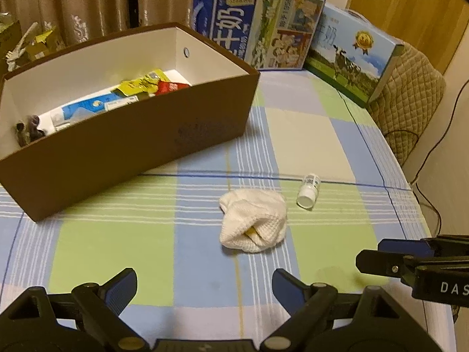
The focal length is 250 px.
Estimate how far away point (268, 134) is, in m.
0.396
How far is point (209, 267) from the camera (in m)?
0.272
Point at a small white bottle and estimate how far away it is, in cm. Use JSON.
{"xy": [308, 191], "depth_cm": 31.3}
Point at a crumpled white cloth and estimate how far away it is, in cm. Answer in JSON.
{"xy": [253, 222], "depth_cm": 25.1}
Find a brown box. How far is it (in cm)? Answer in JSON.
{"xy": [131, 150], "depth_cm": 28.1}
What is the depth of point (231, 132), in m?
0.363
